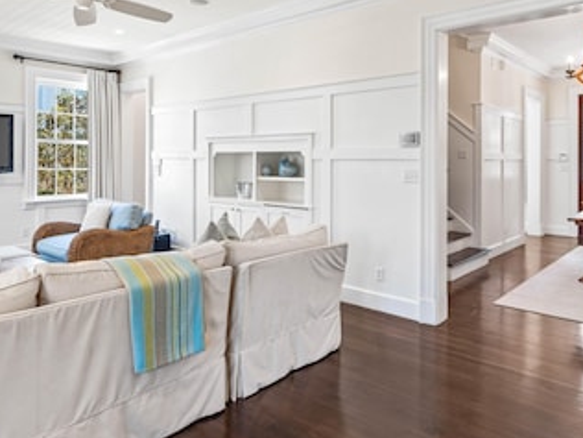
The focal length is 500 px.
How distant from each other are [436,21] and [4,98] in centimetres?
559

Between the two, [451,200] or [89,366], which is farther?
[451,200]

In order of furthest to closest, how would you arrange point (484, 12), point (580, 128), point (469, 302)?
1. point (580, 128)
2. point (469, 302)
3. point (484, 12)

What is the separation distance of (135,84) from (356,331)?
16.7 feet

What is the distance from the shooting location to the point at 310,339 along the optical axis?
11.2ft

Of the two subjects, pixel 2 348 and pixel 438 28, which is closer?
pixel 2 348

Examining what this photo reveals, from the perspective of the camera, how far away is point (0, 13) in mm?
5307

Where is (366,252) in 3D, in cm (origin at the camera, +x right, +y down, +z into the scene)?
(70, 28, 462)

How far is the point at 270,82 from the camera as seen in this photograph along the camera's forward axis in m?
5.27

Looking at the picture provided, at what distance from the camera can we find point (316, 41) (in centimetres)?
479

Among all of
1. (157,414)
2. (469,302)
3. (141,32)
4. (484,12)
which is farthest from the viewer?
(141,32)

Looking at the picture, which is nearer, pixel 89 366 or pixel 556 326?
pixel 89 366

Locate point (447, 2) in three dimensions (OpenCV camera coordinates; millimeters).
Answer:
(1259, -1745, 3779)

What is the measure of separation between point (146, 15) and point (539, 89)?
6.96m

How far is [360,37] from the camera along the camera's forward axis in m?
4.42

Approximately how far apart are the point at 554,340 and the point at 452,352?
83cm

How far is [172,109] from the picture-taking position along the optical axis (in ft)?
21.7

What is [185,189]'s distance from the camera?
656 cm

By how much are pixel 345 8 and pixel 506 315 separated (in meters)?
3.13

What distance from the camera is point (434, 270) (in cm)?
411

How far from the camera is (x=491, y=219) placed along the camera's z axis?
6.52 m

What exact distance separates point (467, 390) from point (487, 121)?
14.0 ft

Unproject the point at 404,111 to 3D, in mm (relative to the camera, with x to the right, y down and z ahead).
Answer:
(988, -939, 4169)
